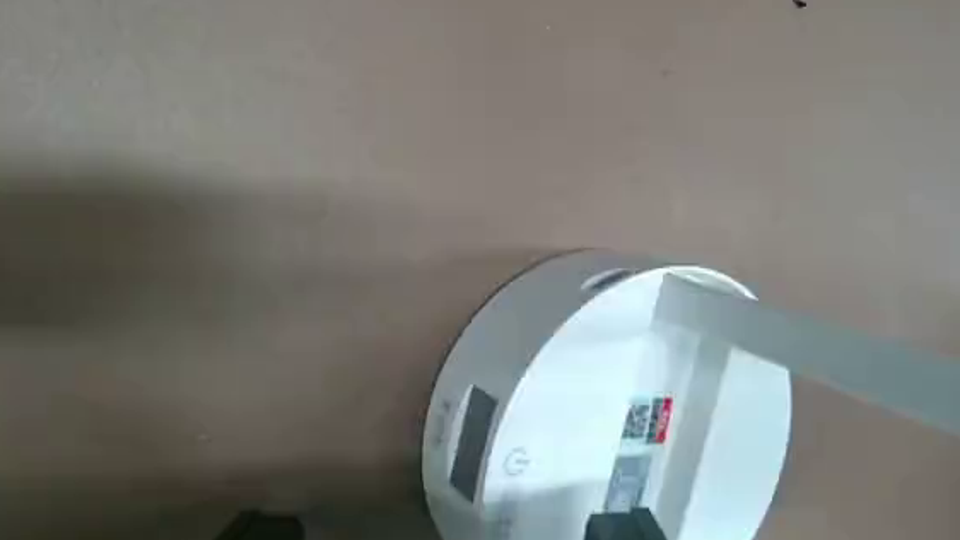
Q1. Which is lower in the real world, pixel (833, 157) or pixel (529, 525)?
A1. Pixel (833, 157)

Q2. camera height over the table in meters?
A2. 0.167 meters

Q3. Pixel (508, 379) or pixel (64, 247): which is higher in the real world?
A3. Pixel (508, 379)

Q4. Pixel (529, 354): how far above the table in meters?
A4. 0.033 meters

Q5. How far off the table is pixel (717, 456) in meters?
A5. 0.035 meters

